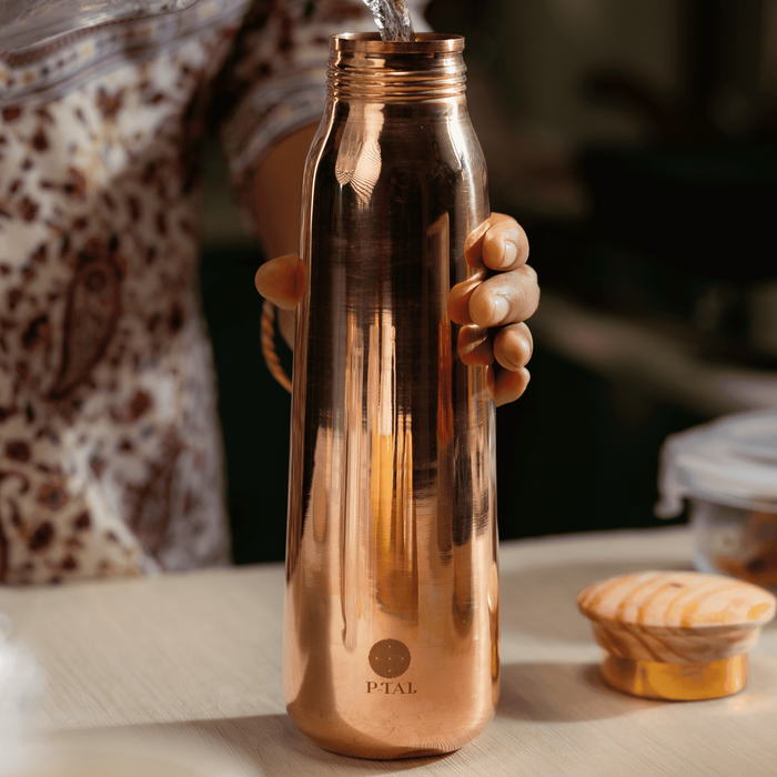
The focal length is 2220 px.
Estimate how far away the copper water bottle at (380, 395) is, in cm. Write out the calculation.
Endpoints: (394, 40), (394, 759)
Physical size ≈ 24.4 cm
Apparent size = 759 - 40 = 719 px
Depth = focal length * physical size / apparent size = 2220 * 24.4 / 719 = 75.3 cm
